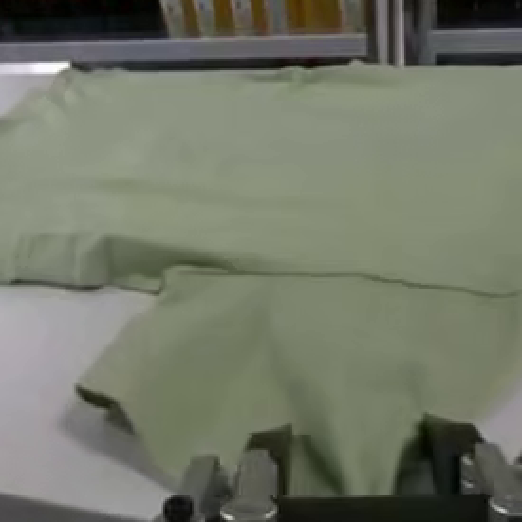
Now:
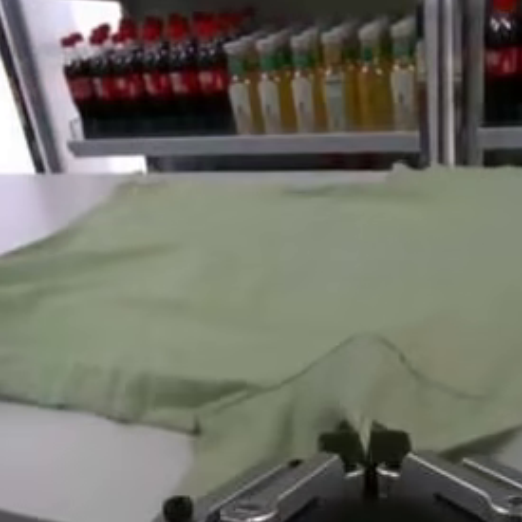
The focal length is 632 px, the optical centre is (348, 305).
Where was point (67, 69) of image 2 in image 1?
out of view
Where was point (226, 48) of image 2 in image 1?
out of view
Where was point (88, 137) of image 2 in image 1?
[0, 40]
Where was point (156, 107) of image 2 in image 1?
[75, 4]
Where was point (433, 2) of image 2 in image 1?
out of view
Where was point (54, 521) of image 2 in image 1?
out of view
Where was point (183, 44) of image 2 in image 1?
out of view
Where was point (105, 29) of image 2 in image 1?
out of view
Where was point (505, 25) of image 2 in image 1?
out of view
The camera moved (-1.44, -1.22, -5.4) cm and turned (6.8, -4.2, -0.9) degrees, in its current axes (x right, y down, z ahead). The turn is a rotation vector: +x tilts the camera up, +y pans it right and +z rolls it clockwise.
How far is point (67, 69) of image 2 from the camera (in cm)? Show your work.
In image 1: out of view, so can't triangulate
Estimated depth ≈ 147.2 cm
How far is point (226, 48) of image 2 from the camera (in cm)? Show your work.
In image 1: out of view, so can't triangulate
Estimated depth ≈ 134.2 cm
